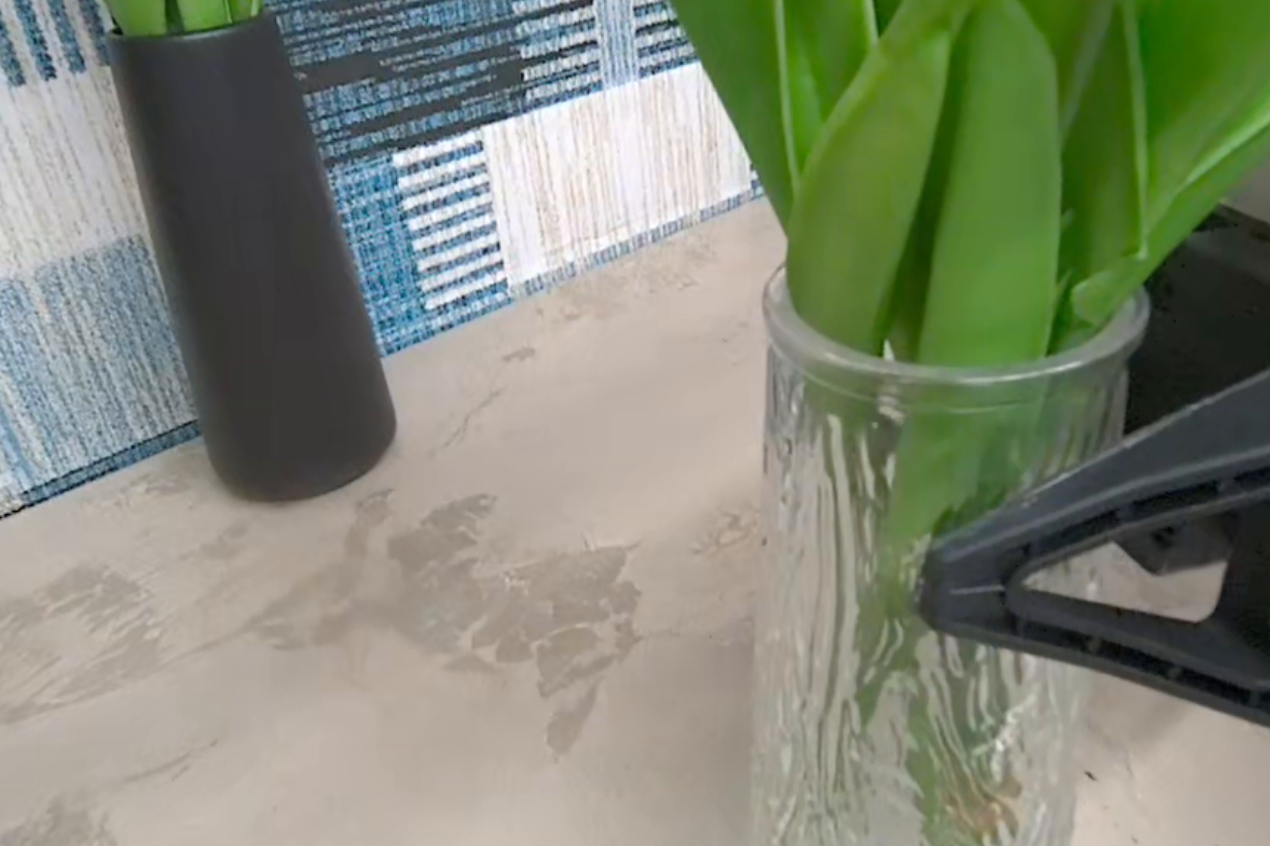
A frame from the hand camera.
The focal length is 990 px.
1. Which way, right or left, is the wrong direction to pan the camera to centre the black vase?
right
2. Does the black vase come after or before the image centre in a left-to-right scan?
before
